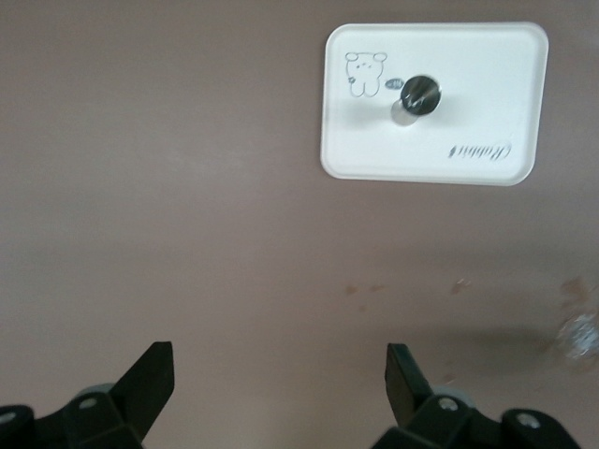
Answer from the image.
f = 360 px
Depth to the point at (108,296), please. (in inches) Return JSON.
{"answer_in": 24.7}
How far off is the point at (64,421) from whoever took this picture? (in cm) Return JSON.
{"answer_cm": 9.9}
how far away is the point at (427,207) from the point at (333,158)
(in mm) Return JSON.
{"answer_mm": 162}
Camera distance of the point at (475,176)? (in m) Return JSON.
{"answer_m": 0.540}
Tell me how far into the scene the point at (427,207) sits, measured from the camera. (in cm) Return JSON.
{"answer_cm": 55.5}
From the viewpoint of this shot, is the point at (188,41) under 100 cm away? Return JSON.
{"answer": true}
